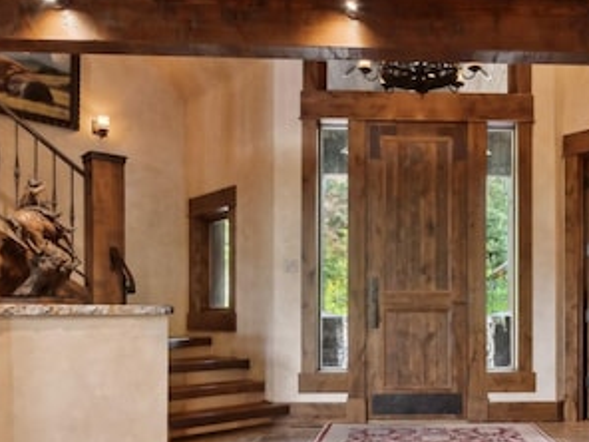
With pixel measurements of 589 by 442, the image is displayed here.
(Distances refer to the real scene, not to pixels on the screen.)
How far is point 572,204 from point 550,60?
1.93 metres

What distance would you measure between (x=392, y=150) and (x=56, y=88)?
3334 mm

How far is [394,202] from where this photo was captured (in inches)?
184

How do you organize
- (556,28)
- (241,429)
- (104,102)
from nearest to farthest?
(556,28) < (241,429) < (104,102)

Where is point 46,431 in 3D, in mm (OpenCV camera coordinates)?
(-1322, 1182, 3311)

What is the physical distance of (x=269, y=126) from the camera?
5.22 meters

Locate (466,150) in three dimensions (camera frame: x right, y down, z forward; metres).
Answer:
(1.48, -0.61, 4.61)

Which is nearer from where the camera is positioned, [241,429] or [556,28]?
[556,28]

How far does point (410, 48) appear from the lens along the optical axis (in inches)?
112

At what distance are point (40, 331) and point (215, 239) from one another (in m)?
3.05

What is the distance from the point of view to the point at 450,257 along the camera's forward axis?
14.8 feet

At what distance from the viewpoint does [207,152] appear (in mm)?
6158

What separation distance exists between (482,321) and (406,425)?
1064 millimetres

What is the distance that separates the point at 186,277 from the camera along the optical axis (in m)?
6.35

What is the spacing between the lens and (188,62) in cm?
630

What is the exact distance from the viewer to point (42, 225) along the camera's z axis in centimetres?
427

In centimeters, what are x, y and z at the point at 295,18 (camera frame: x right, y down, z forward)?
(5, -98, 297)

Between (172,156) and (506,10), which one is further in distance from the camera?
(172,156)

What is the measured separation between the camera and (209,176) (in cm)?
609

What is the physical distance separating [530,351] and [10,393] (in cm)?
356

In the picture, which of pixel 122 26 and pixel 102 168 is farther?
pixel 102 168

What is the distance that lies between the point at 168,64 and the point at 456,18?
4.27 meters

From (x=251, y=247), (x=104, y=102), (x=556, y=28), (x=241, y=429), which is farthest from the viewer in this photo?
(x=104, y=102)
